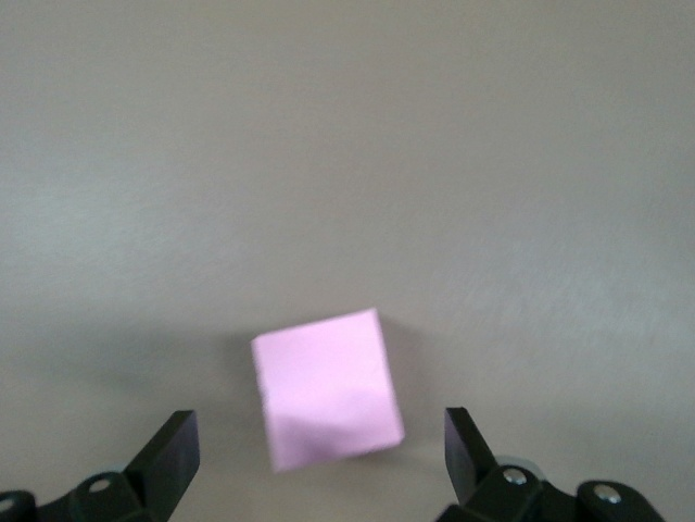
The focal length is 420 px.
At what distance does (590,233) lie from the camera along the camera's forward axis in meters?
0.260

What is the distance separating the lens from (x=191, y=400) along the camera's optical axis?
0.852 feet

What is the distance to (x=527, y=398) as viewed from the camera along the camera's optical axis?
24.8cm

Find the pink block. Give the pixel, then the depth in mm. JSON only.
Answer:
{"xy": [326, 386], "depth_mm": 197}

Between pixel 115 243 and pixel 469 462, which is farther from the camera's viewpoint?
pixel 115 243

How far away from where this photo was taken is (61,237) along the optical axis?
280 mm

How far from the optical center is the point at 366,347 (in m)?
0.199

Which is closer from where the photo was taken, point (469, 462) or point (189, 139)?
point (469, 462)

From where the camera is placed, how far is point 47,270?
277 millimetres

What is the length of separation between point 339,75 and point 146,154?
14.2cm

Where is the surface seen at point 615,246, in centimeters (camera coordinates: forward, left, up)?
(25.8, -16.4, 1.0)

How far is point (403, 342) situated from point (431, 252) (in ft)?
0.190

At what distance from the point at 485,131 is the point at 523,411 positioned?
176 millimetres

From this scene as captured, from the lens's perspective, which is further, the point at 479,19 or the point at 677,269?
the point at 479,19

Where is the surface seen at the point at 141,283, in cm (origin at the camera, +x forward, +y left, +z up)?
(27.2, 13.6, -1.3)

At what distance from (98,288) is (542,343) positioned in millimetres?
283

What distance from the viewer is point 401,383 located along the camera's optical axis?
0.832 feet

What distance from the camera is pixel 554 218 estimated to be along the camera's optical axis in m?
0.262
